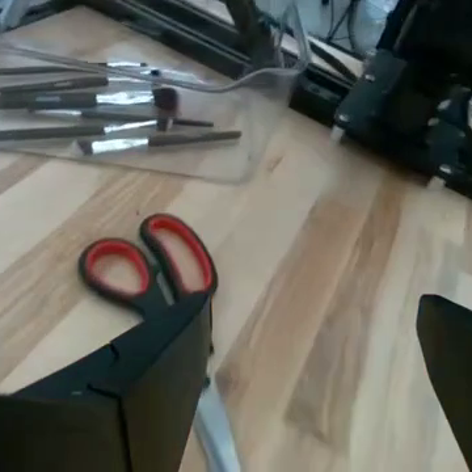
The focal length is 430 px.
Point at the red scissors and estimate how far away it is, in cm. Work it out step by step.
Pixel: (143, 300)
Edge pixels: (98, 293), (203, 245)
Size in the image = sqrt((203 - 98)^2 + (293 - 245)^2) = 115 px
Actual size: about 7.1 cm
Distance = focal length * actual size / size in the image = 430 * 7.1 / 115 = 26.5 cm
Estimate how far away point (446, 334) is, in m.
0.090
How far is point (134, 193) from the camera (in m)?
0.308
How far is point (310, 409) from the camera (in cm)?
24.1
